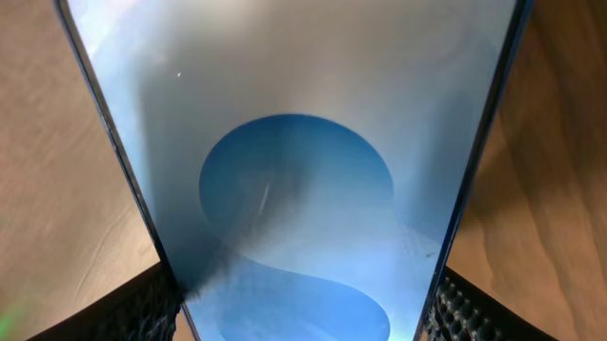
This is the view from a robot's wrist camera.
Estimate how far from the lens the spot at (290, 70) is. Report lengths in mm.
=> 58 millimetres
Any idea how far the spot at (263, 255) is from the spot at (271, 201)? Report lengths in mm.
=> 18 millimetres
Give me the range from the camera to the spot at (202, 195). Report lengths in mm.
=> 73 millimetres
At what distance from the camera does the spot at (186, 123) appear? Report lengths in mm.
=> 64 millimetres
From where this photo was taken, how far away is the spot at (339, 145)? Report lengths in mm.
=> 65 millimetres
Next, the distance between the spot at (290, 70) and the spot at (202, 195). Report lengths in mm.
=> 36 millimetres
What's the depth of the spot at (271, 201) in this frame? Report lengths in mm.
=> 73 millimetres
